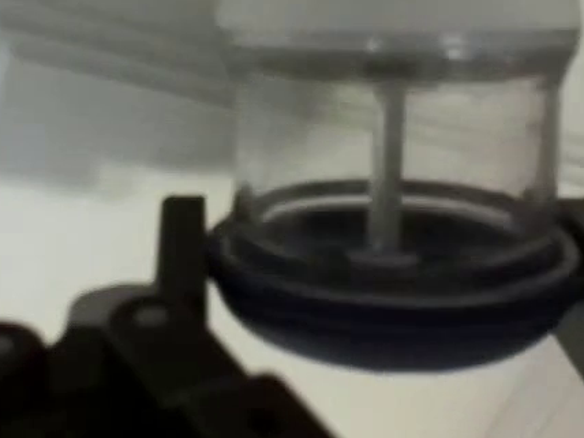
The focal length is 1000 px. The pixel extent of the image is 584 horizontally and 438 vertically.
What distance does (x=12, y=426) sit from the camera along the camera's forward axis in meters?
0.108

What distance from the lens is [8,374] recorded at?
0.356 feet

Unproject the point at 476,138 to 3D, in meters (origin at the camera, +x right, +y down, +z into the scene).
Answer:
(0.026, -0.012, 0.144)

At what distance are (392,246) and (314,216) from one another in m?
0.012

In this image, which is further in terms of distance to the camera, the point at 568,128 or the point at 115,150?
the point at 568,128

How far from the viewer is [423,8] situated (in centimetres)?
13.8

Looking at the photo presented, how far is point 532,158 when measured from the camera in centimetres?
14.8

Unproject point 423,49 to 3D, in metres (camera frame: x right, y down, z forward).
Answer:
(0.018, -0.023, 0.138)

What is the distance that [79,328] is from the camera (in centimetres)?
12.6

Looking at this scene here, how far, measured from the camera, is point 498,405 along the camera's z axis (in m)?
0.266

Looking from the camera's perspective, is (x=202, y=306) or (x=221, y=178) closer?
(x=202, y=306)

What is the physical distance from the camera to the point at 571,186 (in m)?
0.228

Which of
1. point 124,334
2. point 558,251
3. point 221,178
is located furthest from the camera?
point 221,178

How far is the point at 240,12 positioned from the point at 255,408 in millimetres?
68

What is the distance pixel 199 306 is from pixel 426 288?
33mm

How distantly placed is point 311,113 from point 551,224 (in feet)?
0.131

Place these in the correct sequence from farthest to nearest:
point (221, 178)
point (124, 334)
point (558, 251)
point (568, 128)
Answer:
point (568, 128) > point (221, 178) > point (558, 251) > point (124, 334)

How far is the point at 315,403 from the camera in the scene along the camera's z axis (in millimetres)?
237

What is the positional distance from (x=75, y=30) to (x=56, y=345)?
0.188 ft

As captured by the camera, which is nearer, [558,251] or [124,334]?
[124,334]

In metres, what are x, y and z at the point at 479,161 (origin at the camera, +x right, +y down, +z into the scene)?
(0.026, -0.008, 0.144)

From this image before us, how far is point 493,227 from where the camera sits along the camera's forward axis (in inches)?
5.73
